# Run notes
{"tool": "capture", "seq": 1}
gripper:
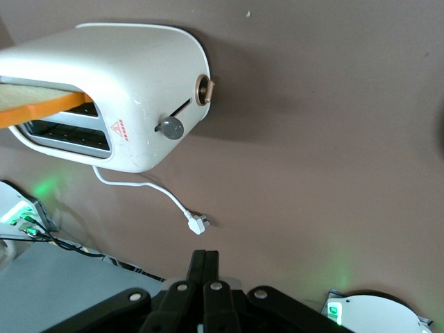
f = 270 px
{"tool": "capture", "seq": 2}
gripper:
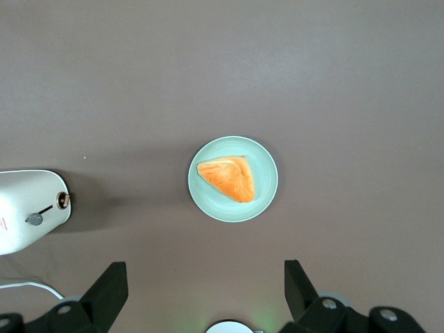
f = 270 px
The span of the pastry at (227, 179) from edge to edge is 9.5 centimetres.
